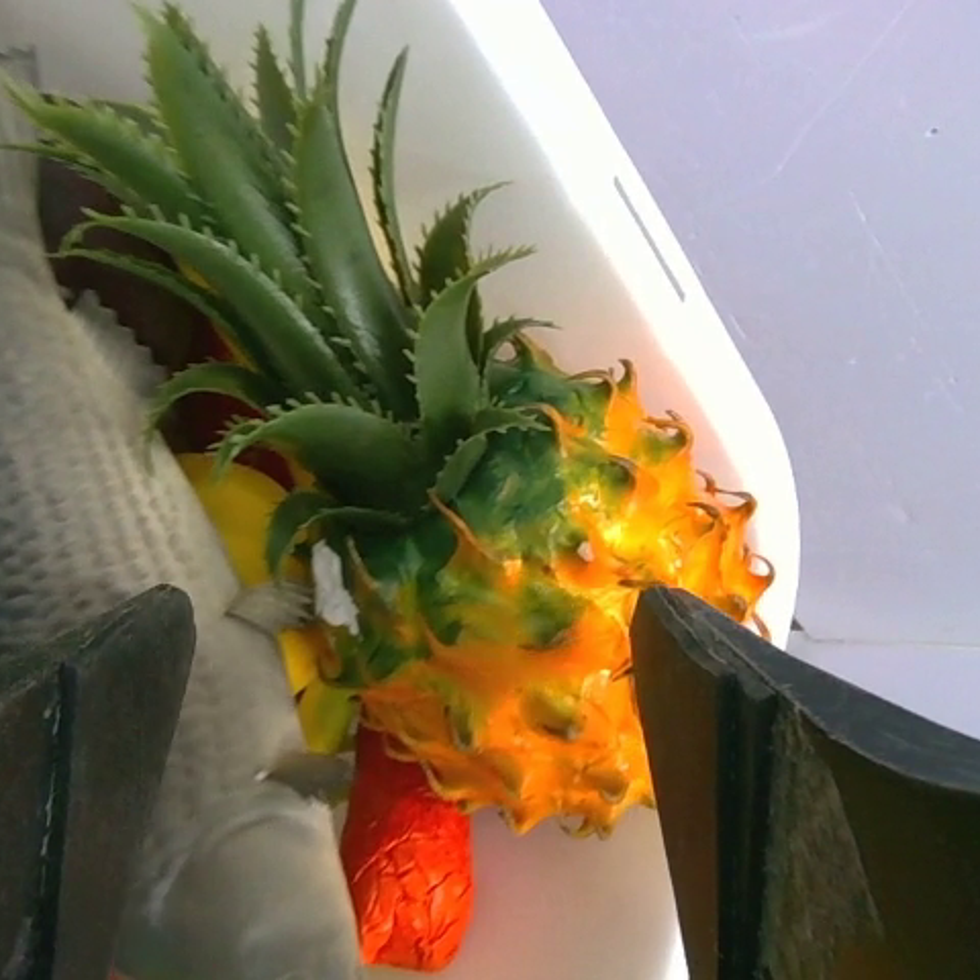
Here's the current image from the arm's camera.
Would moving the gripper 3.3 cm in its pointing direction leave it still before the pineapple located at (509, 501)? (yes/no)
no
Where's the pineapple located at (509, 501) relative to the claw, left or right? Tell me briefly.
With the gripper as reference, the pineapple located at (509, 501) sits to the right.
